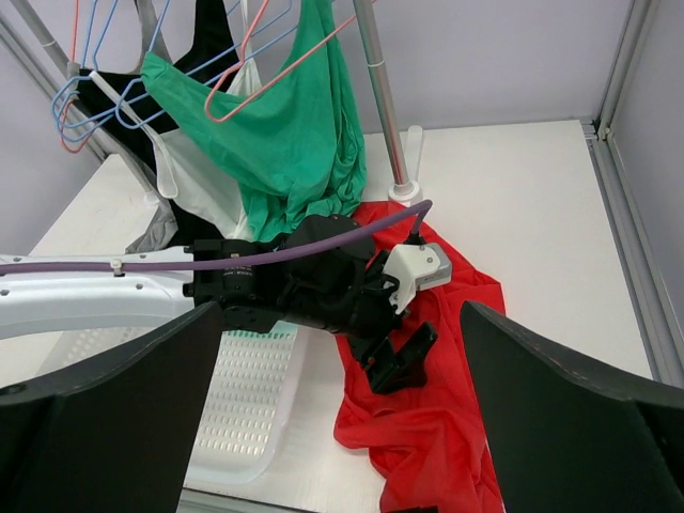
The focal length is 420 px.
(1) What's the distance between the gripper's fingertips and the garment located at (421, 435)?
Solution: I estimate 34 centimeters.
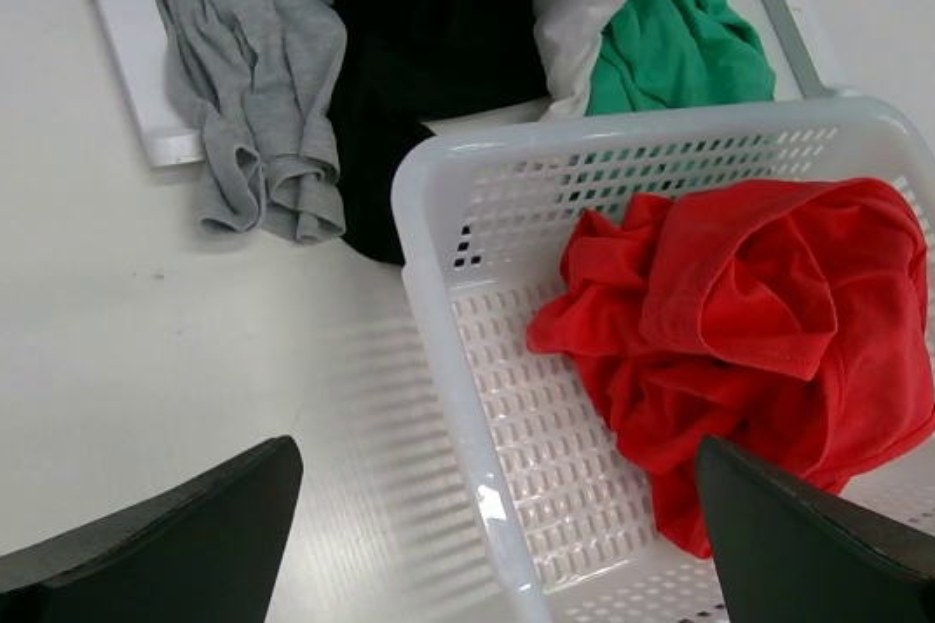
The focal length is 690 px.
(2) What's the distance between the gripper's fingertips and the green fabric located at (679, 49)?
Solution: I estimate 40 centimeters.
